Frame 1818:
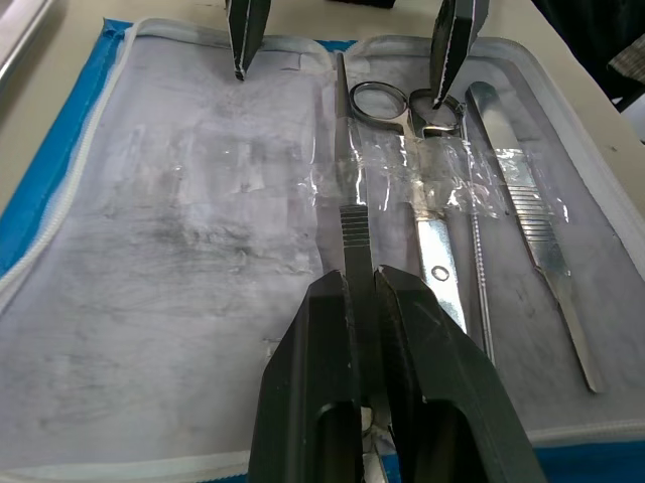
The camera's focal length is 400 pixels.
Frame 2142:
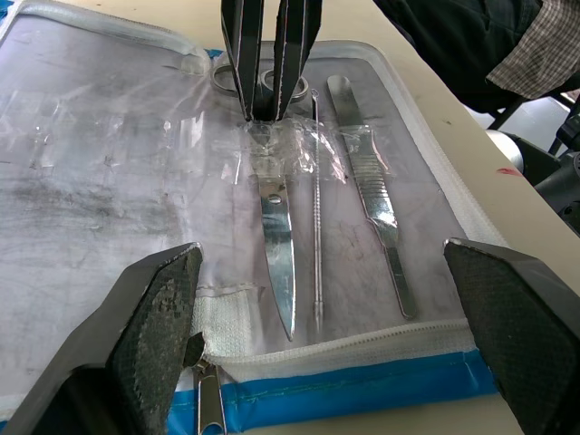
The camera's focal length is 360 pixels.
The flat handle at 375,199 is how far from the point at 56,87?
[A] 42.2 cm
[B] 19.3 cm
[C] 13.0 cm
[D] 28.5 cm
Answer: [C]
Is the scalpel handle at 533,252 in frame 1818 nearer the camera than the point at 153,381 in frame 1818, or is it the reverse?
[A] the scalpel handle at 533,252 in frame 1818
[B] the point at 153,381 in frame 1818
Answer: [B]
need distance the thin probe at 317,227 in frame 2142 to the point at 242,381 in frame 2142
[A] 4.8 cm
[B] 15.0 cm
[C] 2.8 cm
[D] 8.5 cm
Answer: [A]
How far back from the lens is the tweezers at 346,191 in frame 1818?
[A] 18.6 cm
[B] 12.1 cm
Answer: [B]
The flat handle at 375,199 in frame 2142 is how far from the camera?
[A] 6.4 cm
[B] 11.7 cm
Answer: [B]
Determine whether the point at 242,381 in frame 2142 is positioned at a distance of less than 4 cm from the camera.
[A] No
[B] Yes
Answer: [A]
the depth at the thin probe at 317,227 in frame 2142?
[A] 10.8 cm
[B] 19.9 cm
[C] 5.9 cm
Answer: [A]
